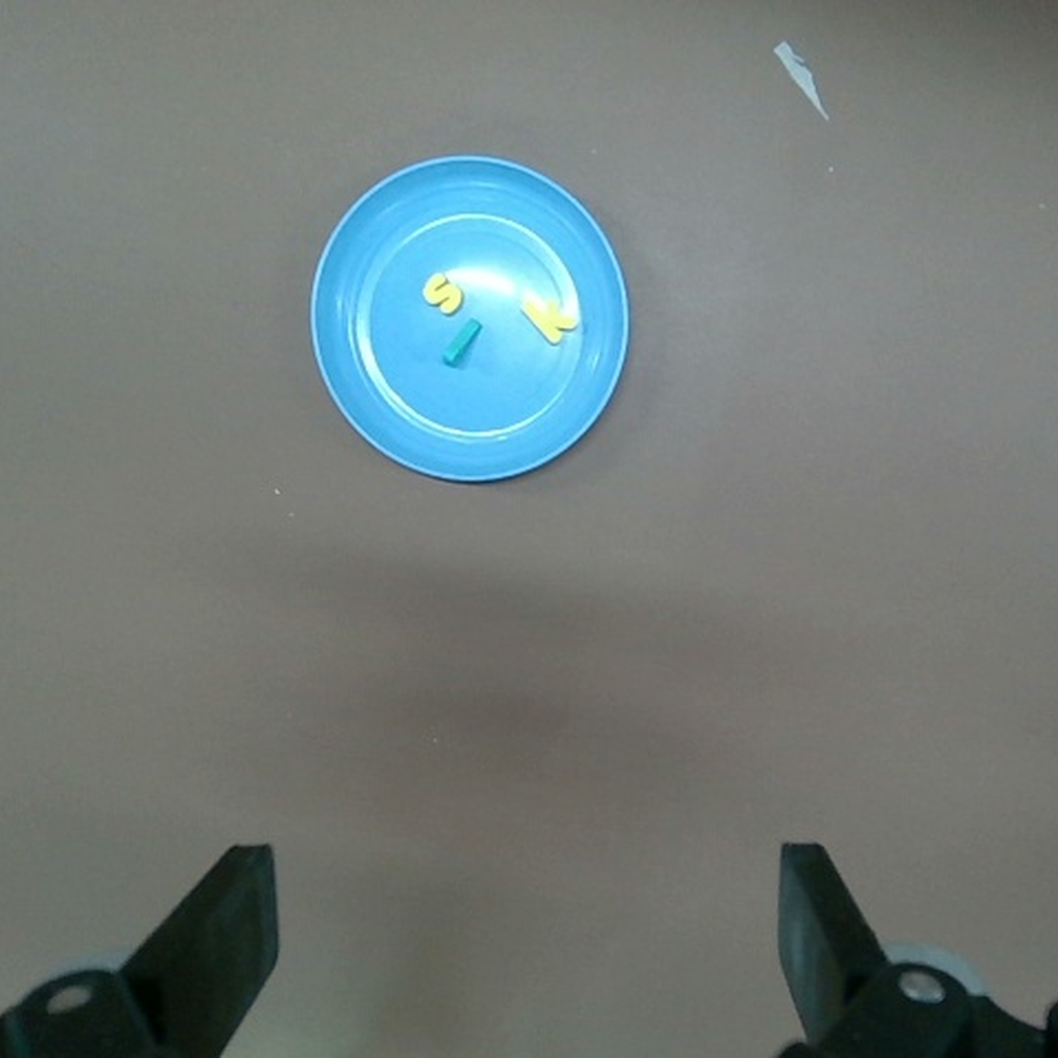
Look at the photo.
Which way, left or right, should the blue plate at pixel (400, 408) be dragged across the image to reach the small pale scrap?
right

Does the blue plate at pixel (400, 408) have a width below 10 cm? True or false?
false

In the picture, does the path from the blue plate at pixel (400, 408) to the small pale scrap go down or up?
up

